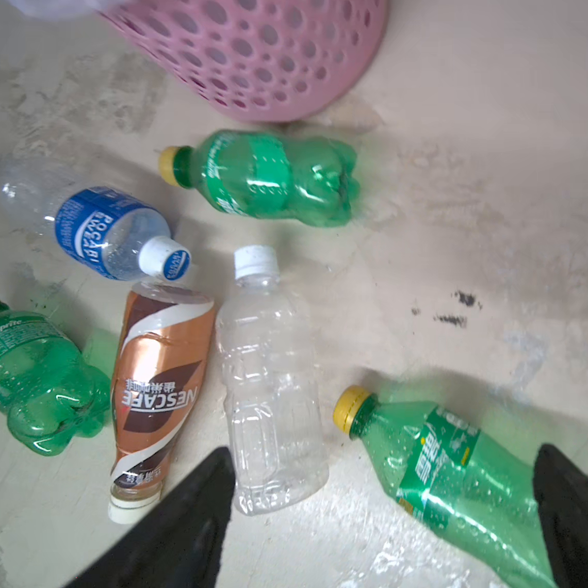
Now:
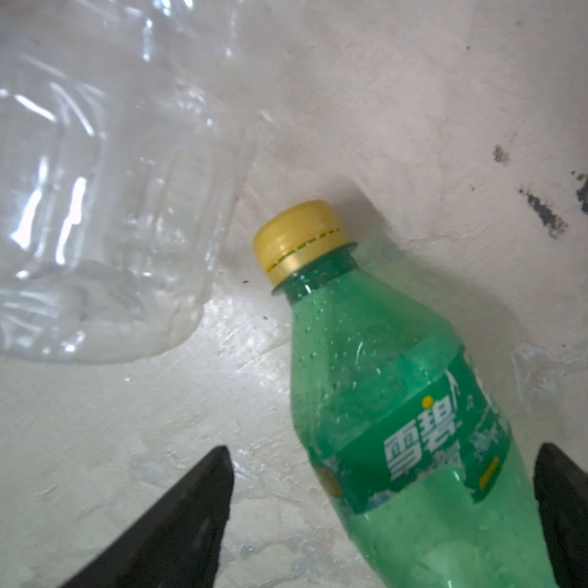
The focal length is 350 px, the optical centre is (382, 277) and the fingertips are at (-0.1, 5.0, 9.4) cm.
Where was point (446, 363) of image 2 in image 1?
[425, 418]
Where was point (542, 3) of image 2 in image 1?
[393, 248]
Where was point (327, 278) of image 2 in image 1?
[368, 417]
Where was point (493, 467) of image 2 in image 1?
[467, 452]
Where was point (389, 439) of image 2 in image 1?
[416, 466]
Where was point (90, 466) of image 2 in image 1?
out of view
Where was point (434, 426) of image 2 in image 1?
[429, 449]
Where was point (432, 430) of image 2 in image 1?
[429, 451]
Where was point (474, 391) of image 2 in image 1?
[444, 424]
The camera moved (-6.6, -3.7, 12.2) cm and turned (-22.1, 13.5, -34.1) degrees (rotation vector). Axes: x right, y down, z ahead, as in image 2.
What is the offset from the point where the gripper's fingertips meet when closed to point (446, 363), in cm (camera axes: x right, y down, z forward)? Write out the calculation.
Match in image 1: (425, 418)
Lens distortion: small
Without the rotation = (425, 418) rotated by (22.1, -13.5, 34.1) degrees = (302, 260)
Shift in x = 302 - 446 = -144 px
Pixels from centre = 302 - 382 = -80 px
Depth = (focal length * move right - pixels from centre * move ahead) / shift = (350 * (-6.6) - (-80) * 12.2) / (-144) = (-2310 - (-976)) / (-144) = -1334 / (-144) = 9.3 cm
Right of the camera ≈ 1.7 cm
Down from the camera ≈ 2.1 cm
Offset = (right, down, depth) - fingertips = (1.7, 2.1, 9.3) - (-0.1, 5.0, 9.4) = (1.8, -2.9, -0.1) cm
Between the fingers? no
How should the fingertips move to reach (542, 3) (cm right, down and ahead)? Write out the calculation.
Match in image 1: (393, 248)
Lens distortion: small
Without the rotation = (393, 248) rotated by (22.1, -13.5, 34.1) degrees = (370, 94)
Shift in x = 370 - 542 = -172 px
Pixels from centre = 370 - 382 = -12 px
Depth = (focal length * move right - pixels from centre * move ahead) / shift = (350 * (-6.6) - (-12) * 12.2) / (-172) = (-2310 - (-146.4)) / (-172) = -2163.6 / (-172) = 12.6 cm
Right of the camera ≈ 5.8 cm
Down from the camera ≈ -9.3 cm
Offset = (right, down, depth) - fingertips = (5.8, -9.3, 12.6) - (-0.1, 5.0, 9.4) = (5.9, -14.3, 3.2) cm
Between the fingers? no
